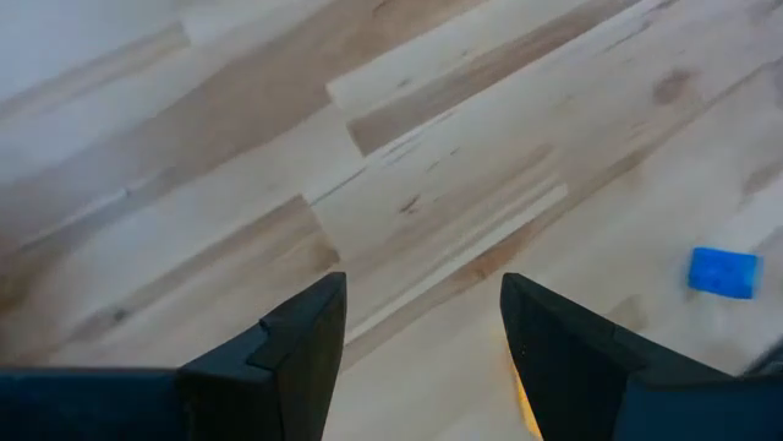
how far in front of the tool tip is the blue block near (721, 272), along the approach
0.157 m
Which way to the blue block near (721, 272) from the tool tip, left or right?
right
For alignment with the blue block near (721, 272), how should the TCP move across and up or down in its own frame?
right 0.223 m and down 0.073 m
